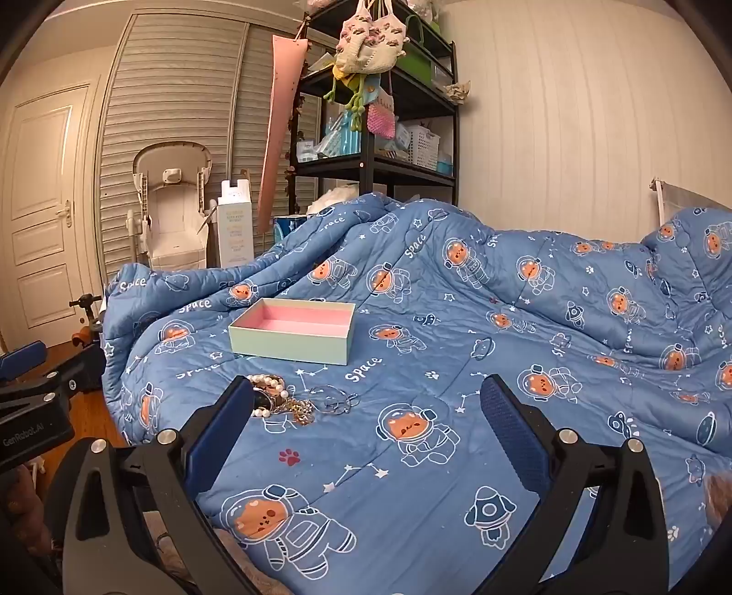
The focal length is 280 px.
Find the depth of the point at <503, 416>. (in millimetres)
88 millimetres
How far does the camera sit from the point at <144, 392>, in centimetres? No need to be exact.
31 centimetres
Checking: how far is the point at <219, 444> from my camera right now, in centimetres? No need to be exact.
7 centimetres
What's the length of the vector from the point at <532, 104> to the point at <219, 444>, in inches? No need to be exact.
67 inches
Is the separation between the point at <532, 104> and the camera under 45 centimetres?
no
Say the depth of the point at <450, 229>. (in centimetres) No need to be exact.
66 centimetres
